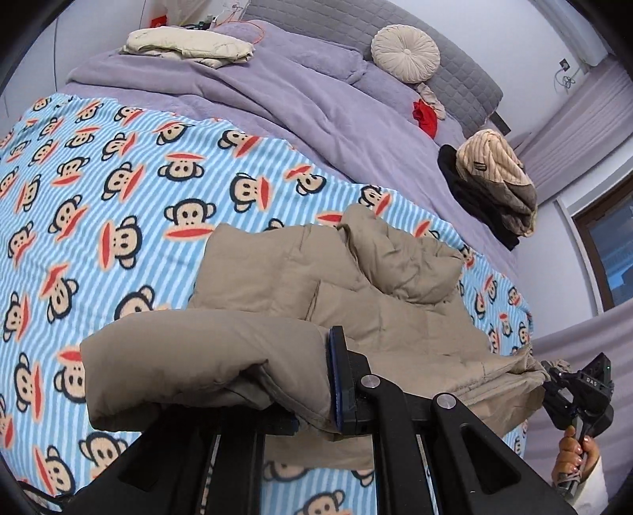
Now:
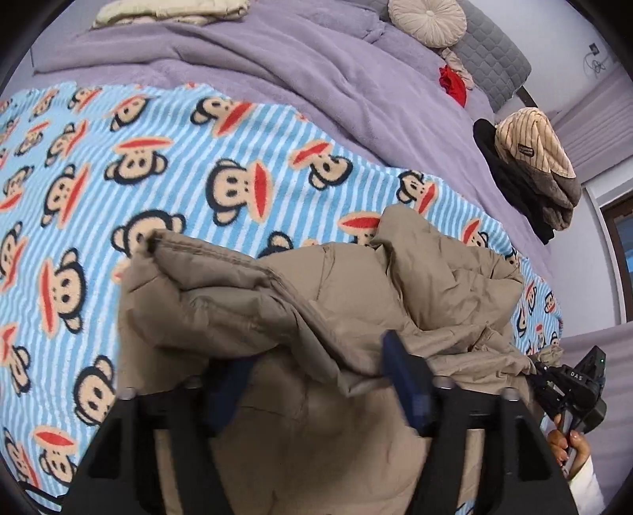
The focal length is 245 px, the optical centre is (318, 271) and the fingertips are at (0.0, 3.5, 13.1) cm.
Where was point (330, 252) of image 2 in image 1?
[308, 227]
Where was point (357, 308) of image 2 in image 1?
[324, 258]
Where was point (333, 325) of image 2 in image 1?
[308, 263]
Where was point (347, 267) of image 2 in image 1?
[318, 236]
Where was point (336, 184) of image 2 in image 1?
[314, 192]
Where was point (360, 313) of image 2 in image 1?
[326, 261]
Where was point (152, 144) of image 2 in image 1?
[191, 157]
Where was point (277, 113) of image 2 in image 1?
[276, 144]
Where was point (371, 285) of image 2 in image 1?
[333, 247]
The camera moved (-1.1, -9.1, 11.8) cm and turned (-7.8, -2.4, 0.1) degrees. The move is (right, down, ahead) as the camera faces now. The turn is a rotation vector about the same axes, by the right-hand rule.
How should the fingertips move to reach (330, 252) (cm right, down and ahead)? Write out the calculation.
Same point in image 1: (308, 227)
Lens distortion: small
Without the rotation = (308, 227) rotated by (7.8, 2.4, -0.1) degrees = (318, 192)
Parallax in y = 192 - 252 = -60 px
Pixels from centre = 192 - 271 = -79 px
Depth = (focal length · move down - pixels from centre · move ahead) / parallax = (245 · (-9.1) - (-79) · 11.8) / (-60) = (-2229.5 - (-932.2)) / (-60) = -1297.3 / (-60) = 21.6 cm
Right of the camera = (x - centre x) · depth / focal length = (330 - 318) · 21.6 / 245 = 1.1 cm
Down from the camera = (y - centre y) · depth / focal length = (252 - 271) · 21.6 / 245 = -1.7 cm
Offset = (right, down, depth) - fingertips = (1.1, -1.7, 21.6) - (0.0, 3.5, 13.1) = (1.1, -5.2, 8.5) cm
Between the fingers? no
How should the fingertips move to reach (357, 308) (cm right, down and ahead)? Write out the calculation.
Same point in image 1: (324, 258)
Lens distortion: small
Without the rotation = (324, 258) rotated by (7.8, 2.4, -0.1) degrees = (334, 224)
Parallax in y = 224 - 308 = -84 px
Pixels from centre = 224 - 271 = -47 px
Depth = (focal length · move down - pixels from centre · move ahead) / parallax = (245 · (-9.1) - (-47) · 11.8) / (-84) = (-2229.5 - (-554.6)) / (-84) = -1674.9 / (-84) = 19.9 cm
Right of the camera = (x - centre x) · depth / focal length = (357 - 318) · 19.9 / 245 = 3.2 cm
Down from the camera = (y - centre y) · depth / focal length = (308 - 271) · 19.9 / 245 = 3.0 cm
Offset = (right, down, depth) - fingertips = (3.2, 3.0, 19.9) - (0.0, 3.5, 13.1) = (3.2, -0.5, 6.8) cm
Between the fingers? no
